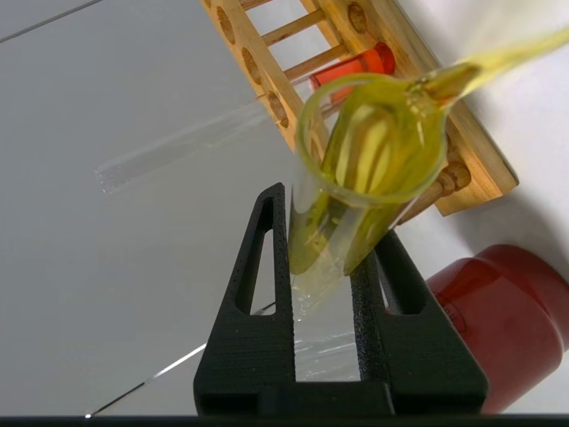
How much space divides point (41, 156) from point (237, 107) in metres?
0.216

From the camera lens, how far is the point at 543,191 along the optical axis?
0.627 feet

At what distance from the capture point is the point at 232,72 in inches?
17.07

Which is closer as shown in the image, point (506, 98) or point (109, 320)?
point (506, 98)

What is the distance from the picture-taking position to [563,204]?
7.25 inches

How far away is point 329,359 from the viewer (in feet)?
1.303

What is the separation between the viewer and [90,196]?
402 millimetres

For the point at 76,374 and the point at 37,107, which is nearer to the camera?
the point at 76,374

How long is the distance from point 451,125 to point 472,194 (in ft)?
0.139

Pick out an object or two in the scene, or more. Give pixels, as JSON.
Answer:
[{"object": "tube", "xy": [363, 177]}]

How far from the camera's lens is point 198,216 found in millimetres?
407

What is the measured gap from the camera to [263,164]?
42.1cm

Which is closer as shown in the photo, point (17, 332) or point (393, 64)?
point (393, 64)

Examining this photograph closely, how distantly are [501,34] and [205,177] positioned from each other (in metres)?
0.309

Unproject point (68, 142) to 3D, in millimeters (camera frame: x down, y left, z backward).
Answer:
(-76, 233, -408)

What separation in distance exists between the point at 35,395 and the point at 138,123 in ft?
0.965

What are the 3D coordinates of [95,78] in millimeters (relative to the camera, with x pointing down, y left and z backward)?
(-150, 211, -421)

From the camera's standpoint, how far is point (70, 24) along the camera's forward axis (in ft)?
1.403
